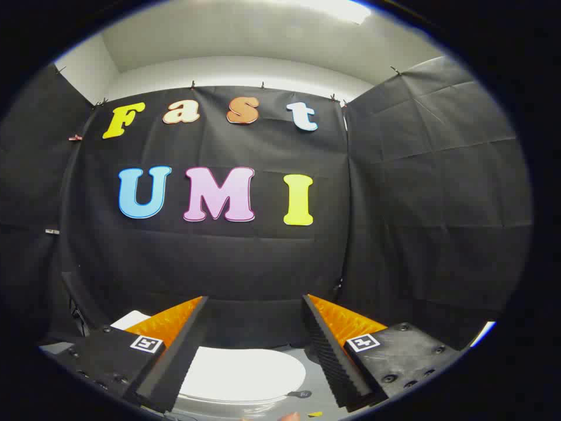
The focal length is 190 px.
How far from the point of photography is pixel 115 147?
760mm

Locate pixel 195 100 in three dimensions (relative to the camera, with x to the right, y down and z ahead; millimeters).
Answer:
(-538, -853, 953)

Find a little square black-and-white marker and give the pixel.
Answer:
(146, 344)

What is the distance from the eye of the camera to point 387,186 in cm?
85.3

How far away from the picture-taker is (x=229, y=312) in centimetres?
88.6

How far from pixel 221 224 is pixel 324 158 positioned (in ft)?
2.492

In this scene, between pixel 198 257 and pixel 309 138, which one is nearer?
pixel 198 257

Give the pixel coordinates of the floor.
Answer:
[312,368]

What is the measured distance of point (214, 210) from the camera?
910mm

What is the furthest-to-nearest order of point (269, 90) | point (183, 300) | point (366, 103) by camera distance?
point (269, 90) > point (366, 103) > point (183, 300)

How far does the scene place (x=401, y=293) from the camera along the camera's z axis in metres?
0.664

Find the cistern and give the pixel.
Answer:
(129, 319)

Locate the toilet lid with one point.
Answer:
[245, 374]

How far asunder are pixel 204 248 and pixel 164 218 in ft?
0.905

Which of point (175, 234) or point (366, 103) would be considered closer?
point (175, 234)

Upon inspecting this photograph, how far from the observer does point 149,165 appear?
83.3 centimetres

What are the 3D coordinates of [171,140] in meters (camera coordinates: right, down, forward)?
(-0.617, -0.474, 0.885)

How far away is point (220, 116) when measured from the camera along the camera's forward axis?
3.238 ft

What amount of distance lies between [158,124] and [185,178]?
49.5 centimetres

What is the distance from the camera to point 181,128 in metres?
0.909

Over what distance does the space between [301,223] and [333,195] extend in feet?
0.929
